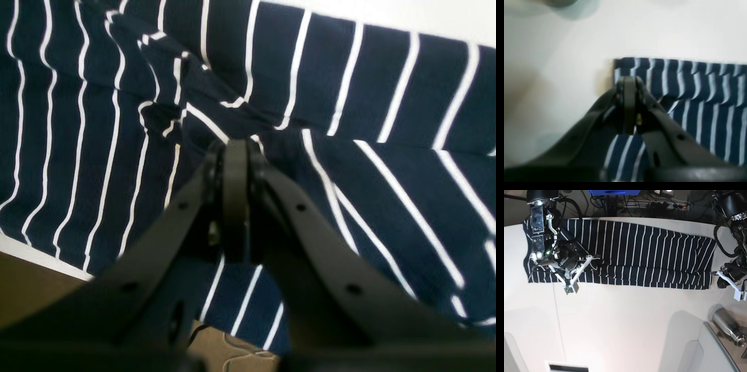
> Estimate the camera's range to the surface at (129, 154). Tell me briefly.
Estimated at 19.5 centimetres.
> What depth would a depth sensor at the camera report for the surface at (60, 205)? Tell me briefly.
Close to 21.8 centimetres.
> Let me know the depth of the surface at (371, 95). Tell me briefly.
Somewhere near 15.1 centimetres.
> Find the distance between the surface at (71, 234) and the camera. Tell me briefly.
Around 21.9 centimetres.
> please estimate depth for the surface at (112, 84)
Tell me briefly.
The depth is 18.1 centimetres.
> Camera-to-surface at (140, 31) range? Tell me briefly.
Looks like 16.8 centimetres.
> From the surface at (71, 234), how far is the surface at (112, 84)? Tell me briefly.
approx 12.2 centimetres
